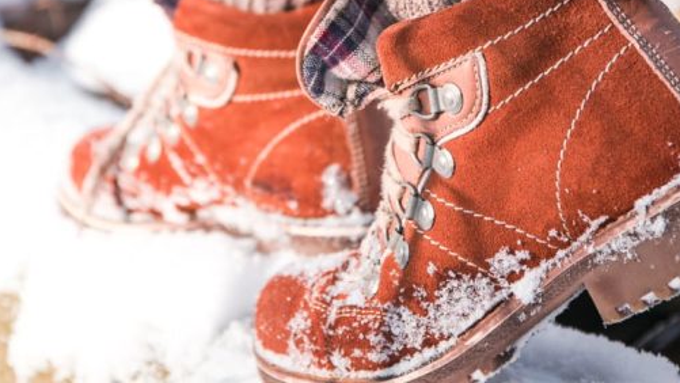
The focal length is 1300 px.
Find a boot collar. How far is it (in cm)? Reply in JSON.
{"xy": [440, 38], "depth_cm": 64.7}
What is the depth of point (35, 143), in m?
0.974
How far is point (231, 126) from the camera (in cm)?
80.8
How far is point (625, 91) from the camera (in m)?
0.632
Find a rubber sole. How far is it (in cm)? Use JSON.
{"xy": [266, 243], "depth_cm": 80.8}
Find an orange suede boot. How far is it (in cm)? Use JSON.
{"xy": [232, 141], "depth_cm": 81.1}
